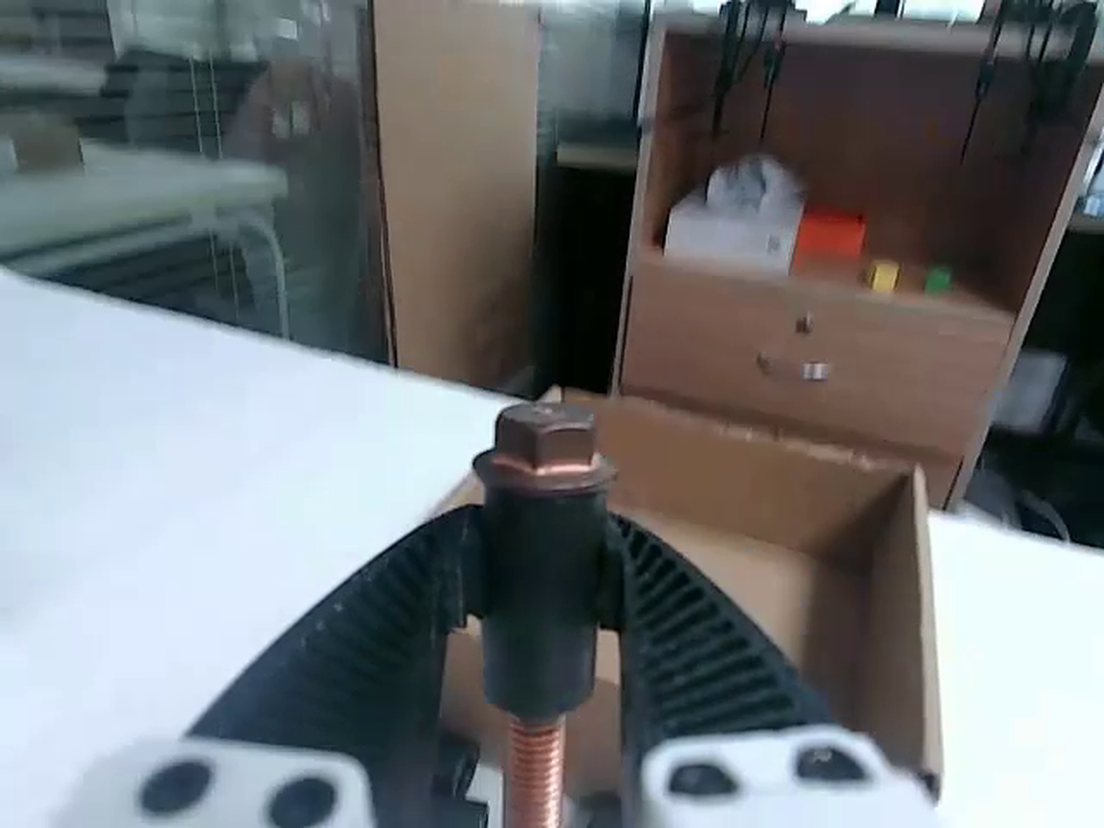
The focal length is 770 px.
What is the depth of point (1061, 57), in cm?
108.1
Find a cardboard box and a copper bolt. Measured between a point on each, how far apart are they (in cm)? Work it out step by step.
Cardboard box: pixel (811, 533), depth: about 36.5 cm
Copper bolt: pixel (535, 754), depth: about 14.0 cm
Offset across the image: about 12.1 cm
Depth offset = 36.5 - 14.0 = 22.5 cm
Distance = sqrt(offset across the image^2 + depth offset^2) = sqrt(12.1^2 + 22.5^2) = 25.5 cm
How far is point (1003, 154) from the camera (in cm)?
147.9
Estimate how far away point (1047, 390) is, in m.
2.534
